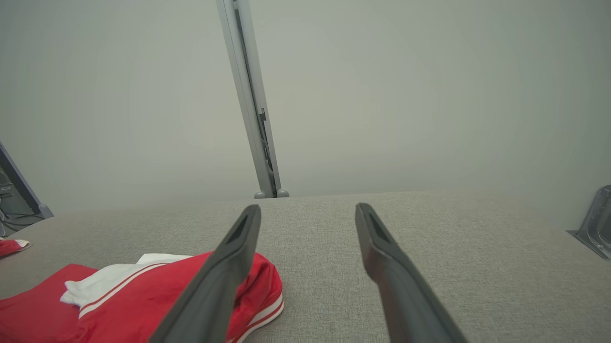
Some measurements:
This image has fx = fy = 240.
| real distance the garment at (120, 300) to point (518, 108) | 851mm |
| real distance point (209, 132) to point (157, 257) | 476mm |
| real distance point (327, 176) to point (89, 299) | 613mm |
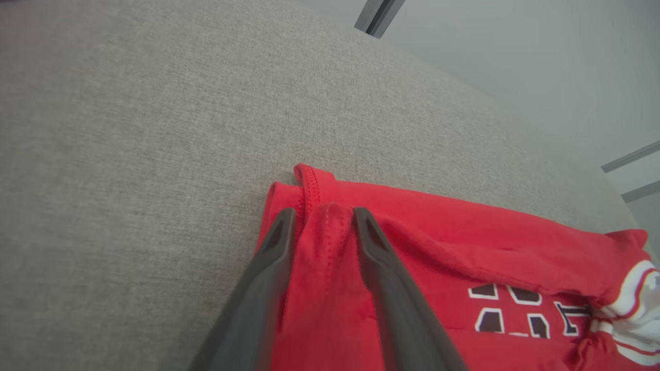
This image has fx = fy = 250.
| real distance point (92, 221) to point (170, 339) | 58mm |
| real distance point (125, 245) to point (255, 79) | 126mm |
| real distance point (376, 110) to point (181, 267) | 177mm |
